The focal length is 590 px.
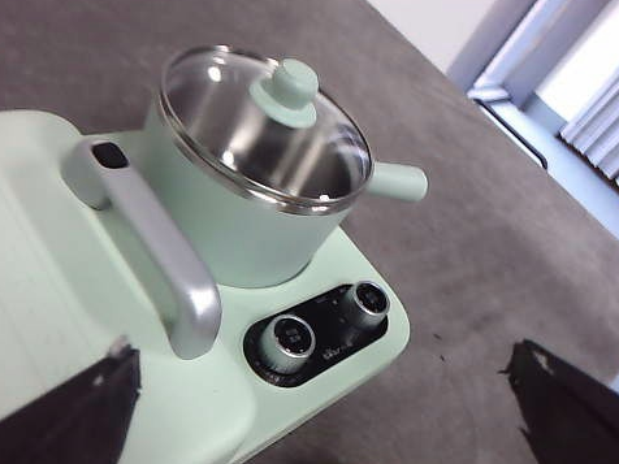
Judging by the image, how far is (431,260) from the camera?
2.109ft

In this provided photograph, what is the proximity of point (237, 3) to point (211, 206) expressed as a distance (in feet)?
1.909

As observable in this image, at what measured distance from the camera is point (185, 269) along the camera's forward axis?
1.021ft

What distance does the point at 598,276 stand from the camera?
793 mm

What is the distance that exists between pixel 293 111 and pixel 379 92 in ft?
1.676

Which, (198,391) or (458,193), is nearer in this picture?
(198,391)

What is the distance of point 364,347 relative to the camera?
42.6 centimetres

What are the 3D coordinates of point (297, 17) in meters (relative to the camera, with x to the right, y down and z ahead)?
(-0.019, -0.334, 0.913)

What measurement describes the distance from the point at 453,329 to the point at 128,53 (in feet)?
1.462

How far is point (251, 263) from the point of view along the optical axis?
396 mm

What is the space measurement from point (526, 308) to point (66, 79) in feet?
1.755

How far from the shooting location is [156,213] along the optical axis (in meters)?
0.327

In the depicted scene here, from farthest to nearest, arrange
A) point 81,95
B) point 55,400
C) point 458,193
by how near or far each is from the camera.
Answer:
point 458,193
point 81,95
point 55,400

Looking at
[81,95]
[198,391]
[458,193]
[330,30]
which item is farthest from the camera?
[330,30]

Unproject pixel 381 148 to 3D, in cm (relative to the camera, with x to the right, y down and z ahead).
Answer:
(9.4, -10.8, 76.1)

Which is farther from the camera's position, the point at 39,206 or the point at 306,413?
the point at 306,413

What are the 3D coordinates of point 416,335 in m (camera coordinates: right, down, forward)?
(0.100, 0.097, 0.550)

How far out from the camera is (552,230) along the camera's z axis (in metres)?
0.823

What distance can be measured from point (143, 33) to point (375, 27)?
49.3 centimetres

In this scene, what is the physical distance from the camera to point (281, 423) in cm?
35.8

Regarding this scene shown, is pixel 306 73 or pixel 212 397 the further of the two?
pixel 306 73

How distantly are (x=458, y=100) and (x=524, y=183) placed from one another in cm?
19.6

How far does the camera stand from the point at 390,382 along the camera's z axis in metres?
0.495
